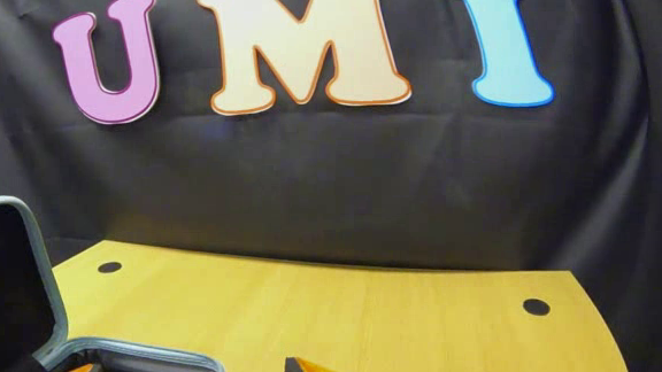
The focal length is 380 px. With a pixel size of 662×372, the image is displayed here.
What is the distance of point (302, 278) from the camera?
71.2cm

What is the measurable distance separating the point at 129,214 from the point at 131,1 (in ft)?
1.900

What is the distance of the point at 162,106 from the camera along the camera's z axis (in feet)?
2.300

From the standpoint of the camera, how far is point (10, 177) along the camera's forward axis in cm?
73.9

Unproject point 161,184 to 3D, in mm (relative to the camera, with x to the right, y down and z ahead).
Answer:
(-370, -7, 752)

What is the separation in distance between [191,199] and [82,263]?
32.1 cm

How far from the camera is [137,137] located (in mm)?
720

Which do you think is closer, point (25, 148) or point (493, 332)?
point (493, 332)

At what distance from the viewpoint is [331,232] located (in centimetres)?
76.3

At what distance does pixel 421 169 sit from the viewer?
0.714 meters

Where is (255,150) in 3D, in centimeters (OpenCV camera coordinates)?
(-14.7, -7.9, 72.0)

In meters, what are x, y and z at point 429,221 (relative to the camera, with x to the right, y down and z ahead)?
(0.206, 0.075, 0.742)

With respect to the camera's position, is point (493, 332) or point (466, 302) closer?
point (493, 332)

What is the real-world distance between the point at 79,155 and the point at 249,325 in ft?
2.038

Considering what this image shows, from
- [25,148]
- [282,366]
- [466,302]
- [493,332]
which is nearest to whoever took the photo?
[282,366]

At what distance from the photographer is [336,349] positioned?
19.79 inches

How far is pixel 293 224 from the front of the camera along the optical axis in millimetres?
764

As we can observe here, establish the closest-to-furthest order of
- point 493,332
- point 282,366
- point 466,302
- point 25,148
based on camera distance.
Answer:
point 282,366
point 493,332
point 466,302
point 25,148

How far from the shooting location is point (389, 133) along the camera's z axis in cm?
70.2

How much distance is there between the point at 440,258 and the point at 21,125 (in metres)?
1.112

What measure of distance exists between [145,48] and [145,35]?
0.116 feet

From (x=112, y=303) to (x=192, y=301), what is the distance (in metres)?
0.154
